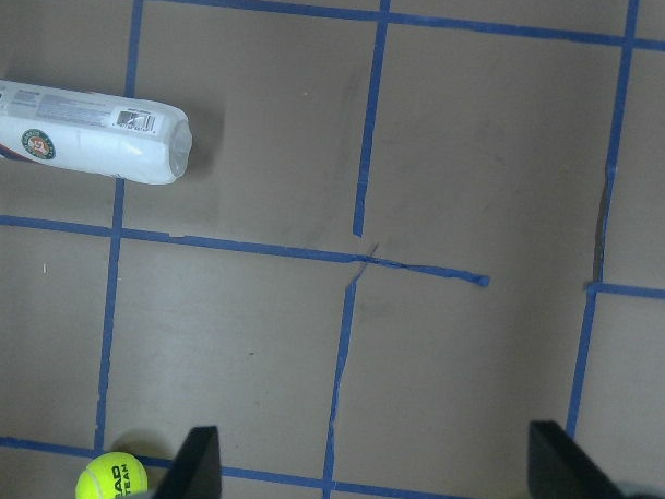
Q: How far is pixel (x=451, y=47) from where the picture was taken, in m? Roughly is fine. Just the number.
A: 0.49
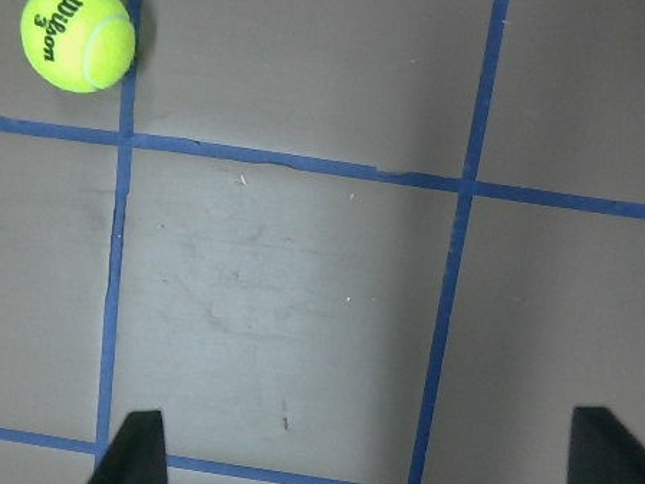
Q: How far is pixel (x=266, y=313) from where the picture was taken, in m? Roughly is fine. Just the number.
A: 0.48
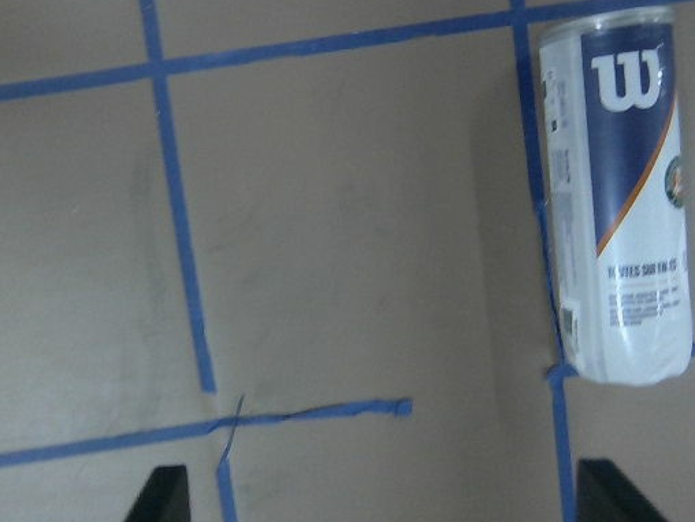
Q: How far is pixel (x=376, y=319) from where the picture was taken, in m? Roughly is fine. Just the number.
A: 0.44
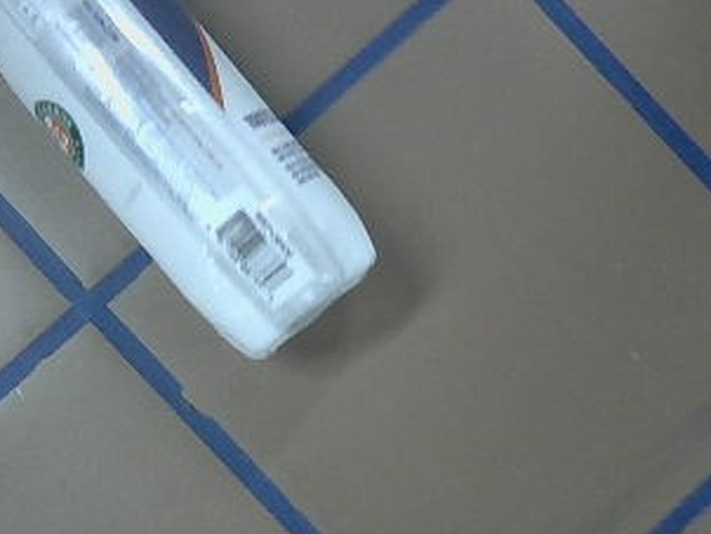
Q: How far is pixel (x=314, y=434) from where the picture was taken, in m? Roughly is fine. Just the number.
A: 0.47
